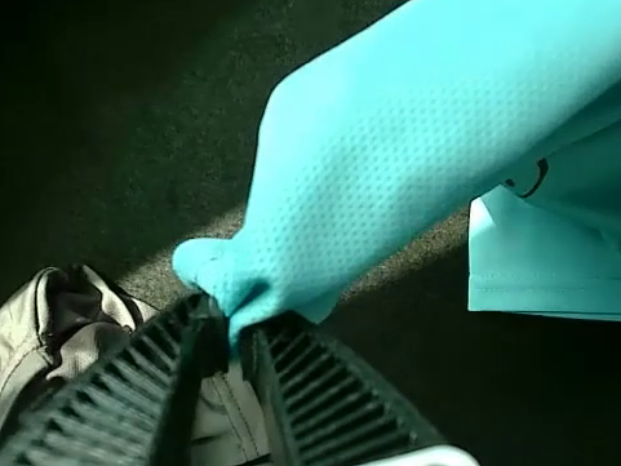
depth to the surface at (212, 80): 0.310 metres
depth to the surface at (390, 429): 0.092 metres
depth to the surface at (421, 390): 0.287 metres
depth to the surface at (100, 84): 0.326 metres
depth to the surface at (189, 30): 0.313 metres
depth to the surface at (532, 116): 0.112 metres
